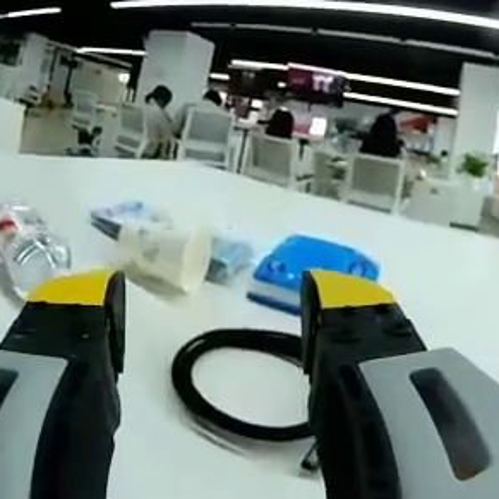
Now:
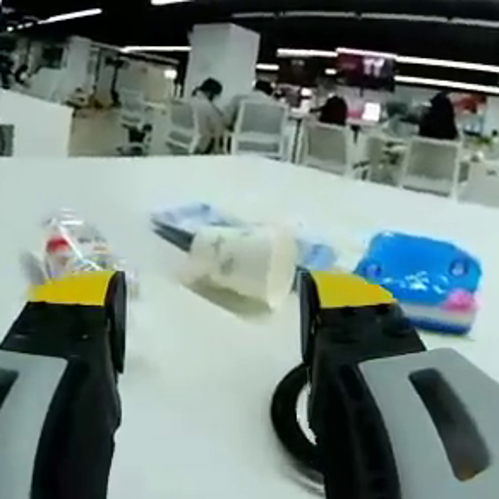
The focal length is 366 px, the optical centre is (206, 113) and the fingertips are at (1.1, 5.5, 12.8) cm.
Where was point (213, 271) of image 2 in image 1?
[138, 258]
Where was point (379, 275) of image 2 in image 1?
[286, 271]
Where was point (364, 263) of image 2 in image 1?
[268, 259]
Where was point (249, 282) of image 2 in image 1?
[168, 269]
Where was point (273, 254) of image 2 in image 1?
[189, 246]
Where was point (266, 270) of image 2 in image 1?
[182, 259]
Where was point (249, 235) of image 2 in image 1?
[172, 229]
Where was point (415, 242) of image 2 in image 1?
[318, 245]
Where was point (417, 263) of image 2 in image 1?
[318, 263]
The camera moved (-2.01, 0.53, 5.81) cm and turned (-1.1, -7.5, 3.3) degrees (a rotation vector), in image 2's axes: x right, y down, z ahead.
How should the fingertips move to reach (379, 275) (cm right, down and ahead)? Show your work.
In image 1: (286, 271)
Lens distortion: too large to triangulate
Depth ≈ 28.0 cm
Right of the camera ≈ 15.6 cm
Down from the camera ≈ 14.6 cm
Offset = (right, down, depth) - fingertips = (15.6, 14.6, 28.0) - (1.1, 5.5, 12.8) = (14.5, 9.1, 15.2) cm
Between the fingers? no
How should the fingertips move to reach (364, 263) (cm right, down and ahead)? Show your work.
In image 1: (268, 259)
Lens distortion: too large to triangulate
Depth ≈ 29.5 cm
Right of the camera ≈ 14.5 cm
Down from the camera ≈ 13.8 cm
Offset = (right, down, depth) - fingertips = (14.5, 13.8, 29.5) - (1.1, 5.5, 12.8) = (13.4, 8.3, 16.7) cm
Between the fingers? no
